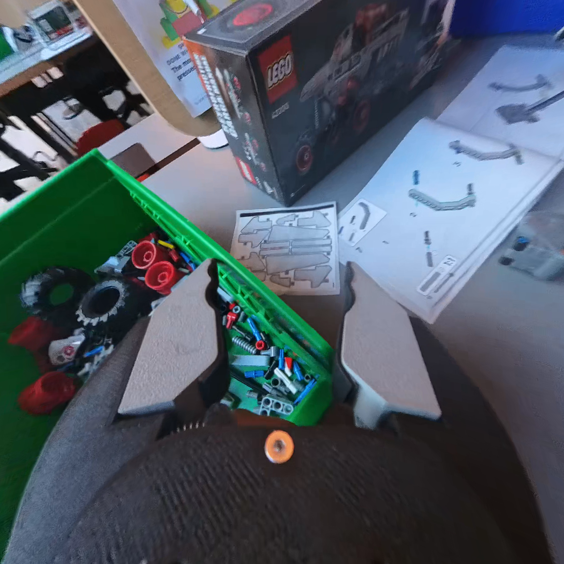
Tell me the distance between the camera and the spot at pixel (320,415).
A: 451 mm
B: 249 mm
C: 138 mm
C
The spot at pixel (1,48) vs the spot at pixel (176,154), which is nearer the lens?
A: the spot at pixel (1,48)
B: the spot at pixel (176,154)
B
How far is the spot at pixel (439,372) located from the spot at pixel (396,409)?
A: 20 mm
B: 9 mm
A
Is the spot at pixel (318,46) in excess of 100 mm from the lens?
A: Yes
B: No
A
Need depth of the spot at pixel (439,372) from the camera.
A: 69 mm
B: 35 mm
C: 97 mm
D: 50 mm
A
